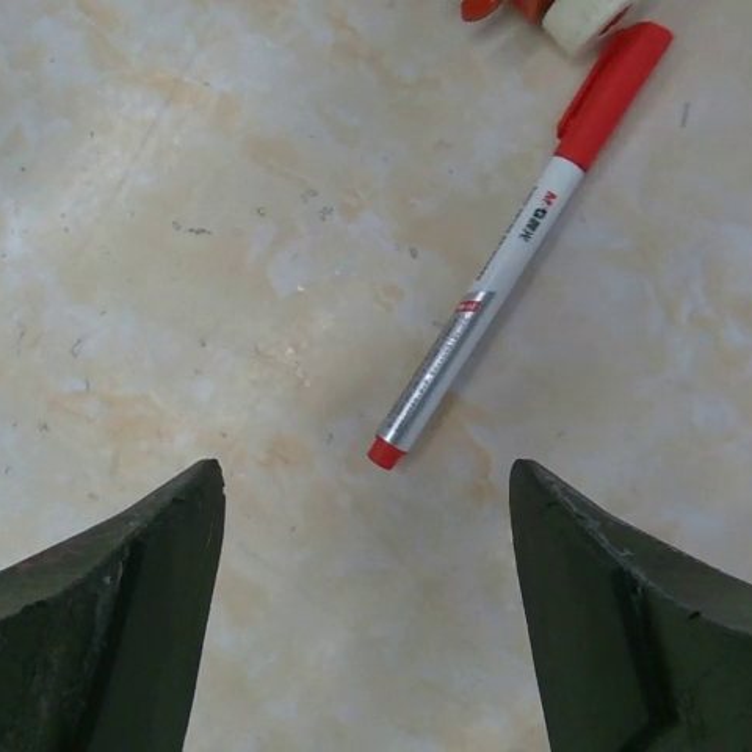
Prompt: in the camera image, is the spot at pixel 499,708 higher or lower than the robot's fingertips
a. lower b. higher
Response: a

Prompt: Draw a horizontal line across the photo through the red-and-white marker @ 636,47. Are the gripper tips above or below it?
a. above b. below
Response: b

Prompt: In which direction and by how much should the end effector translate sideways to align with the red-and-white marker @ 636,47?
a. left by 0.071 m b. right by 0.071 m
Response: b

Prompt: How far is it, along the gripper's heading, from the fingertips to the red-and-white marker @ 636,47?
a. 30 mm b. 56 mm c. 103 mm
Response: c

